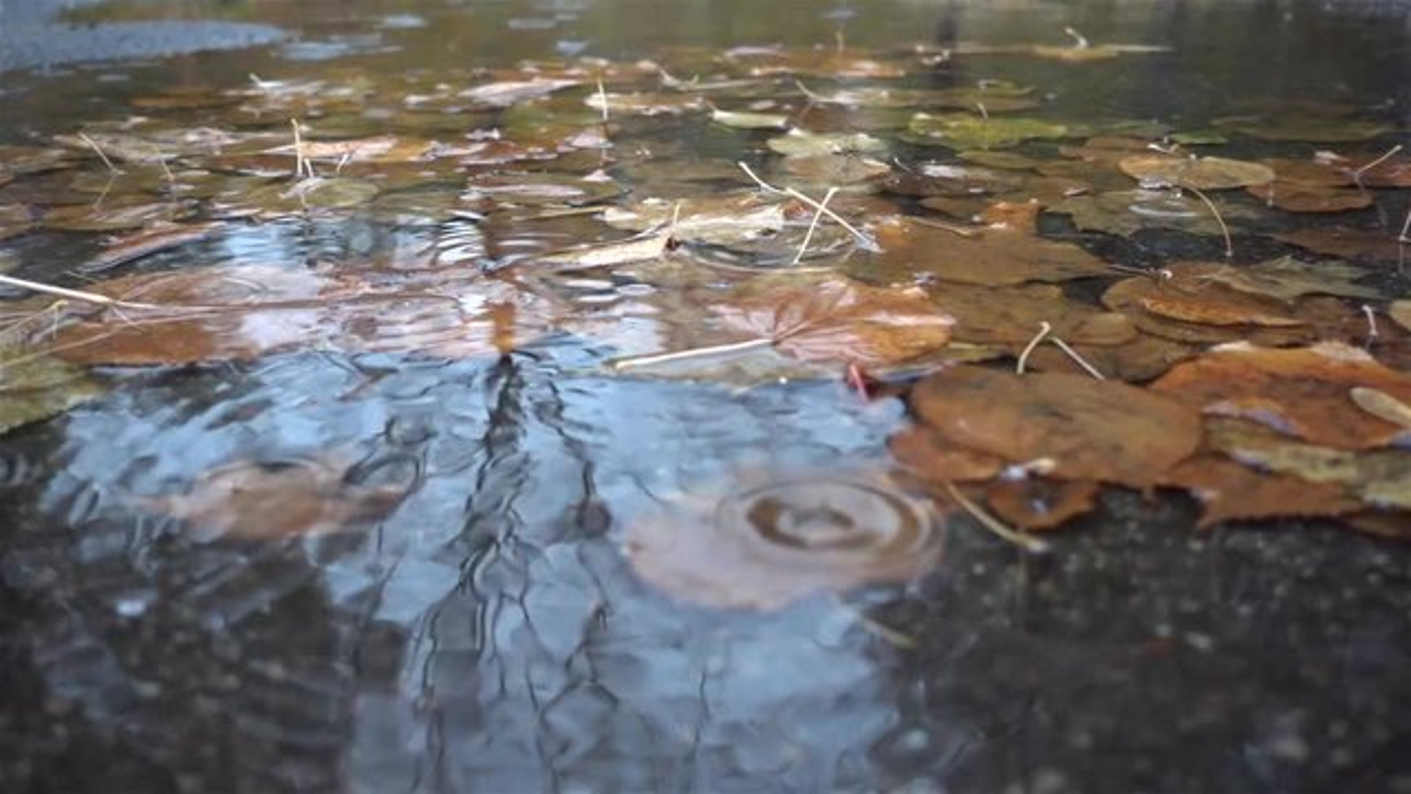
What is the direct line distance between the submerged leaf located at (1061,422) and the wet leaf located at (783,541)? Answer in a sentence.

The estimated distance from the wet leaf located at (783,541) to the submerged leaf located at (1061,422) is 0.093 meters.

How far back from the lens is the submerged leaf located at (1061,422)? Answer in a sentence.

The submerged leaf located at (1061,422) has a depth from the camera of 0.481 meters.

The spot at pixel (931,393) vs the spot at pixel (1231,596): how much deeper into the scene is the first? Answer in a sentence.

In this image, the spot at pixel (931,393) is behind the spot at pixel (1231,596) by roughly 0.083 meters.

